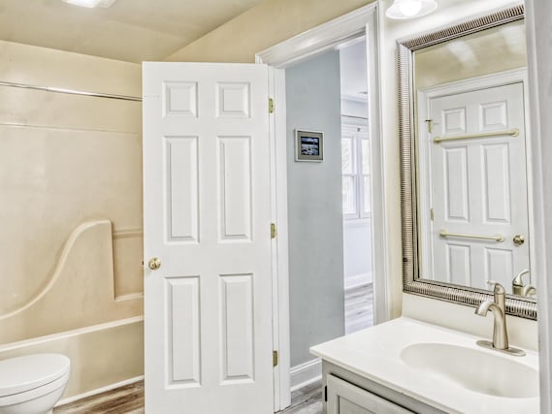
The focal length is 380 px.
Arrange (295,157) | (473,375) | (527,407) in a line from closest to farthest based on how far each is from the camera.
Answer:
(527,407), (473,375), (295,157)

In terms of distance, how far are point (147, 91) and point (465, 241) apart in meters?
1.76

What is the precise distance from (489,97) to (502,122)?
0.11 meters

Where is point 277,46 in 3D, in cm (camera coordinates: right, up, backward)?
(1, 92, -217)

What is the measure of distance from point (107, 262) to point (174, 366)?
3.78 ft

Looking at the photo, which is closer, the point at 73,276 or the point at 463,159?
the point at 463,159

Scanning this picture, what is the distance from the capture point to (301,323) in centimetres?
260

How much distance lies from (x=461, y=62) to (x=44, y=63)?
2815mm

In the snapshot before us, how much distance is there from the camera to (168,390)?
2.10 metres

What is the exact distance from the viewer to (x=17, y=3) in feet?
7.20

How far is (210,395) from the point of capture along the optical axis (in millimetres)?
2126

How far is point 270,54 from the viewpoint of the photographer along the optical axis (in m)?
2.23

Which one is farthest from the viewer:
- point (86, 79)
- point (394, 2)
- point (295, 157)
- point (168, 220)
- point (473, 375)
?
point (86, 79)

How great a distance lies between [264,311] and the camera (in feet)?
7.19

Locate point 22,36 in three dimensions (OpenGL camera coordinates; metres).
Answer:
(-1.73, 1.16, -2.58)

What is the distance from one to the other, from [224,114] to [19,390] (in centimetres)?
172

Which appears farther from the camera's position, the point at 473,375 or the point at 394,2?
the point at 394,2

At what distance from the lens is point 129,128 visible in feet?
10.4

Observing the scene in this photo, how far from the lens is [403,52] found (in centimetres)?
159

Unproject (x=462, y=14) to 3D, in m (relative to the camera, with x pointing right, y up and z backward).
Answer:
(0.68, 0.71, -1.41)

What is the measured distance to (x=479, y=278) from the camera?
1400 millimetres

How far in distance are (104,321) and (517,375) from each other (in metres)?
2.64

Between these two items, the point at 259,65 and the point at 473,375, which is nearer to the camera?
the point at 473,375
